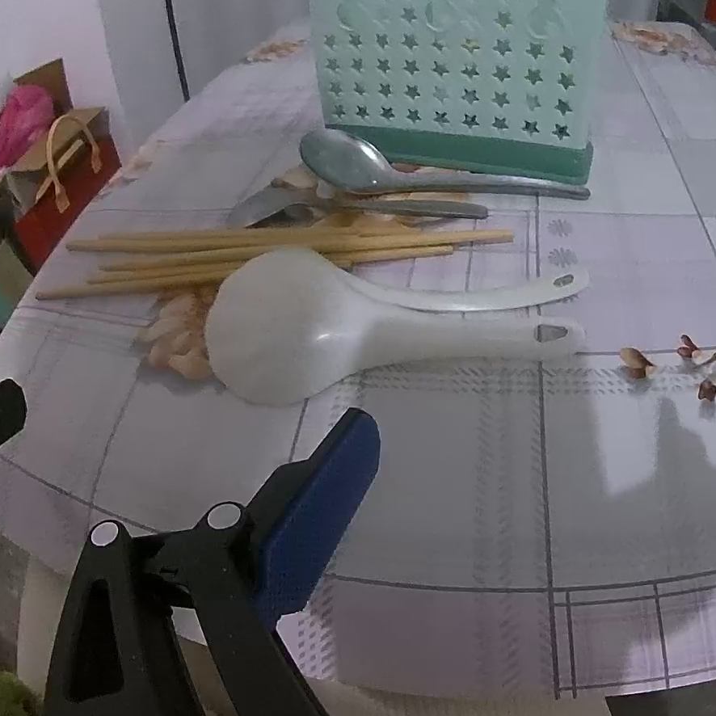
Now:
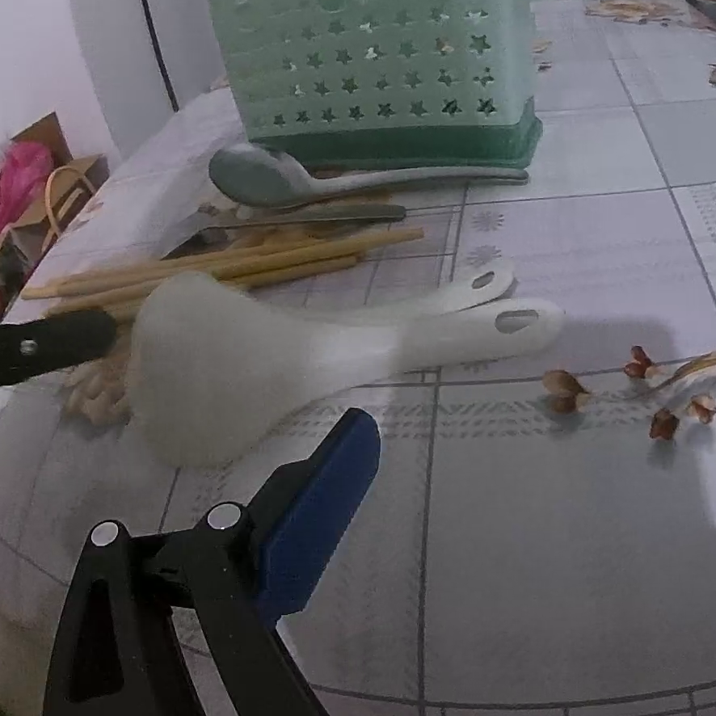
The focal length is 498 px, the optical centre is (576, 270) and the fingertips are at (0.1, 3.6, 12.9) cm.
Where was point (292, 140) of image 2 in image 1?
[372, 131]
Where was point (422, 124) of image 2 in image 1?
[501, 137]
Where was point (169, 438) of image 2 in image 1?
[287, 390]
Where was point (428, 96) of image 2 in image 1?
[511, 115]
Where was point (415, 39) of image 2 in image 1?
[510, 66]
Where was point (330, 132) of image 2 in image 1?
[413, 131]
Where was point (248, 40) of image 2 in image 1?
[344, 36]
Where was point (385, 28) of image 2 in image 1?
[484, 52]
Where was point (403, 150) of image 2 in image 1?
[480, 157]
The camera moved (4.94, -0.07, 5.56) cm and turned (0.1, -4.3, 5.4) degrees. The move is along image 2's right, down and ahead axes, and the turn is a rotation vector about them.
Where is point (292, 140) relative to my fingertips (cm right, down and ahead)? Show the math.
Same point in image 1: (372, 131)
Lens distortion: too large to triangulate
Depth by eye ≈ 25.6 cm
Right of the camera ≈ -17.1 cm
Down from the camera ≈ -7.8 cm
Offset = (right, down, depth) − fingertips = (-17.1, -7.8, 25.6) − (0.1, 3.6, 12.9) = (-17.2, -11.4, 12.7) cm
If I closed now, would that point be between the fingertips? no
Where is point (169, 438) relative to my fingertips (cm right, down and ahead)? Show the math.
Same point in image 1: (287, 390)
Lens distortion: too large to triangulate
Depth by eye ≈ 12.8 cm
Right of the camera ≈ -14.9 cm
Down from the camera ≈ 6.1 cm
Offset = (right, down, depth) − fingertips = (-14.9, 6.1, 12.8) − (0.1, 3.6, 12.9) = (-15.0, 2.5, -0.1) cm
If I closed now, would that point be between the fingertips? no
